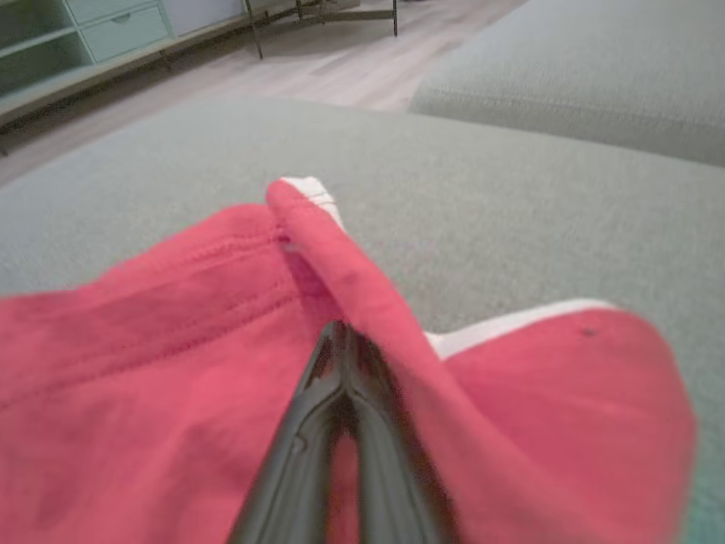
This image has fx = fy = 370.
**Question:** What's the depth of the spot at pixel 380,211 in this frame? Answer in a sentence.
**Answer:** Measured from the camera, the spot at pixel 380,211 is 7.6 inches away.

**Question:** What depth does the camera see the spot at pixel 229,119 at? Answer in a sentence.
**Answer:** The distance from the camera to the spot at pixel 229,119 is 13.8 inches.

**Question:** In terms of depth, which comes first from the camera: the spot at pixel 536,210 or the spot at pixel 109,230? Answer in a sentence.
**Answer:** In the comparison between the spot at pixel 536,210 and the spot at pixel 109,230, the closer to the camera is the spot at pixel 536,210.

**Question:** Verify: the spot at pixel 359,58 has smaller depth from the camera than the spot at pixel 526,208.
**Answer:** no

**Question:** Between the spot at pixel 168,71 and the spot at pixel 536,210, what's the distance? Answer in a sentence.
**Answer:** Between the spot at pixel 168,71 and the spot at pixel 536,210, the distance is 98.3 inches.

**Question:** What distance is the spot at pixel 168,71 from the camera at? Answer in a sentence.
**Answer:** Relative to the camera, the spot at pixel 168,71 sits at a depth of 82.4 inches.

